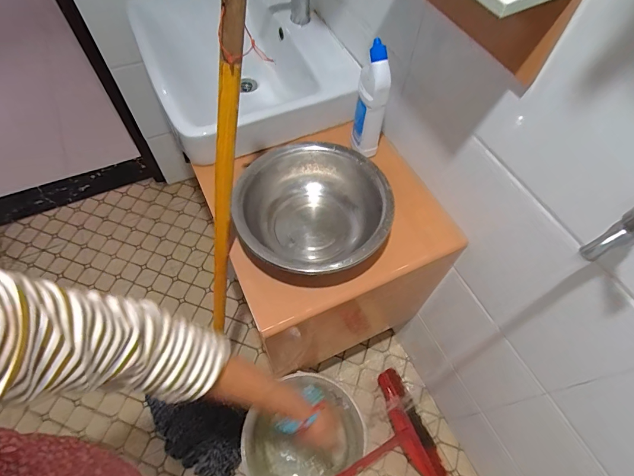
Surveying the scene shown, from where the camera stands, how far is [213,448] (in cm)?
109.4

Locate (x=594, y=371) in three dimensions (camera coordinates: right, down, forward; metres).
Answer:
(0.429, 0.206, 0.568)

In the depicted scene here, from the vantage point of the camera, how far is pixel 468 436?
1130 mm

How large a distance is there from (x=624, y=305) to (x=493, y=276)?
0.242 m

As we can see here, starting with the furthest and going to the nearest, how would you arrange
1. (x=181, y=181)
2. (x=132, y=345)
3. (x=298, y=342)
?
(x=181, y=181), (x=298, y=342), (x=132, y=345)

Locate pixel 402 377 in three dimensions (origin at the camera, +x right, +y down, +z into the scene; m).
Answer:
(0.288, 0.469, 1.238)

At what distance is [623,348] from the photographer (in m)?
0.511

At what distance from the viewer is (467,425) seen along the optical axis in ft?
3.685

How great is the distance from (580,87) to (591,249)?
197 mm

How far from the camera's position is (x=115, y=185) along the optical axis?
1684mm

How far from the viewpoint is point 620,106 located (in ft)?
1.379

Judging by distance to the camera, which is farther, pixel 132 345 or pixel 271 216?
pixel 271 216

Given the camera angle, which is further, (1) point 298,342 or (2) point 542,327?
(1) point 298,342

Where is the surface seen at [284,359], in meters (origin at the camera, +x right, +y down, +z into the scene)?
(-0.083, 0.315, 0.953)

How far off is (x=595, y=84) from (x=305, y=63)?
0.759m

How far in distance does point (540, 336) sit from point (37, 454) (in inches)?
30.20

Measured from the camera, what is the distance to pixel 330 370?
1246 millimetres

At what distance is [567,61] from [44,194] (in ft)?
6.389

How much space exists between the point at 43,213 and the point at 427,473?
5.766 ft

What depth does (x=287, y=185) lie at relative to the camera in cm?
76.1

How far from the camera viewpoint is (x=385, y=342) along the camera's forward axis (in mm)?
1300

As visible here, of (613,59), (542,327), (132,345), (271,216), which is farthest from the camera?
(271,216)

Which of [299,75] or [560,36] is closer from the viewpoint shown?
[560,36]
